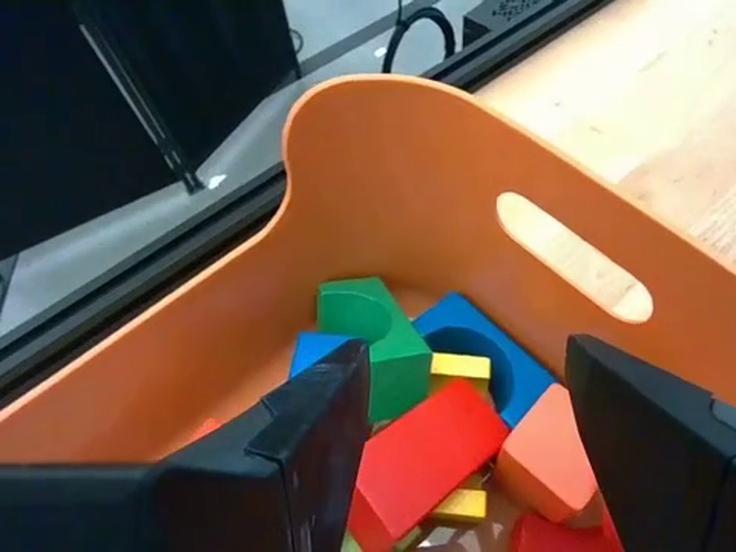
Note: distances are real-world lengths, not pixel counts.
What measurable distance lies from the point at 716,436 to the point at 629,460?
0.018 m

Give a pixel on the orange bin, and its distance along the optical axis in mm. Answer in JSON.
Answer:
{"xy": [431, 169], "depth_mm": 176}

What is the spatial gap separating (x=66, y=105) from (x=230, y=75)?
16.86 inches

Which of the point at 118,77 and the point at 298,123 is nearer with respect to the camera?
the point at 298,123

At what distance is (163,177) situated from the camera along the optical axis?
141.4cm

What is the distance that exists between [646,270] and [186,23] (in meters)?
1.358

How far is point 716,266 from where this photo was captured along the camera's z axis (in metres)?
0.114

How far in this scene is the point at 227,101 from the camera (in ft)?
4.764

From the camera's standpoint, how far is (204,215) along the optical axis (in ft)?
0.890

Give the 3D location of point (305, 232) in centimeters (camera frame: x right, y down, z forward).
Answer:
(-2.4, -1.7, 19.7)

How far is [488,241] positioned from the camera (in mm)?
181

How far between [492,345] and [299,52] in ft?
5.721

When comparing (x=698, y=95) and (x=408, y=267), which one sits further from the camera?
(x=698, y=95)

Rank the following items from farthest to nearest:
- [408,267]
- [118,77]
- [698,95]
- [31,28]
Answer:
[118,77] → [31,28] → [698,95] → [408,267]

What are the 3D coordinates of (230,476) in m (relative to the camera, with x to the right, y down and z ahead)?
(-0.014, 0.020, 0.052)

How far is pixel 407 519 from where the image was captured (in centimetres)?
15.2

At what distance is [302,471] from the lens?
0.070 m

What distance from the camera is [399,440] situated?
0.166 metres
